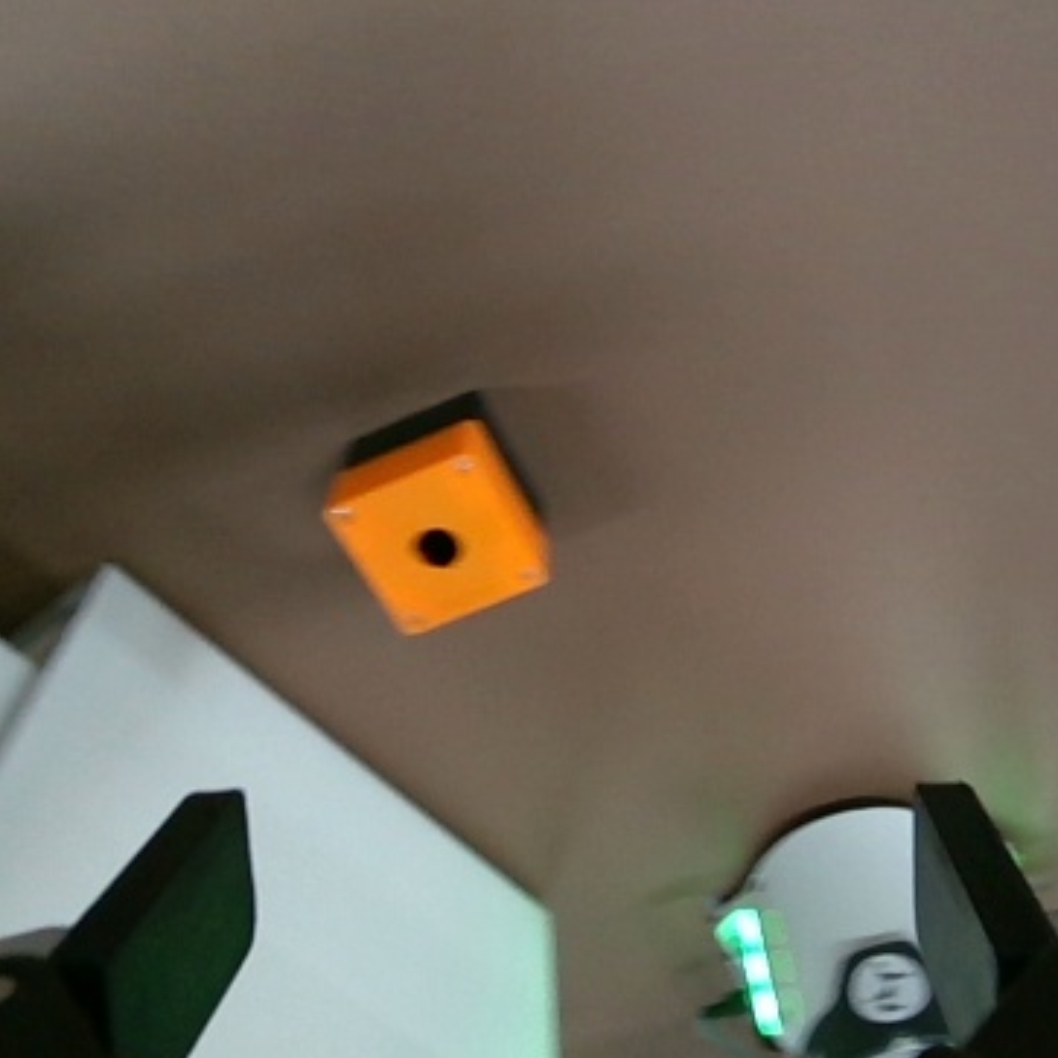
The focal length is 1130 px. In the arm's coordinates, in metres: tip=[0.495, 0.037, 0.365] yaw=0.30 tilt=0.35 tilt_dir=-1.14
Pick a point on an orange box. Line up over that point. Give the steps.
Orange box: at (432, 517)
Spot straight below the gripper: (582, 153)
Error right in the picture ~ -0.071 m
Error up in the picture ~ -0.145 m
Picture right, in the arm's axes = (cos(yaw), sin(yaw)) = (cos(0.30), sin(0.30)) = (0.955, 0.296)
Picture up, in the arm's axes = (-sin(yaw), cos(yaw)) = (-0.296, 0.955)
Move = error right * picture right + error up * picture up = -0.071 * (0.955, 0.296) + (-0.145) * (-0.296, 0.955) = (-0.025, -0.159) m
Target = tip + move = (0.495, 0.037) + (-0.025, -0.159) = (0.470, -0.122) m
Length of the move = sqrt((-0.025)**2 + (-0.159)**2) = 0.161 m
Lined up before moving (within 0.02 m)? 0.161 >= 0.02, so no
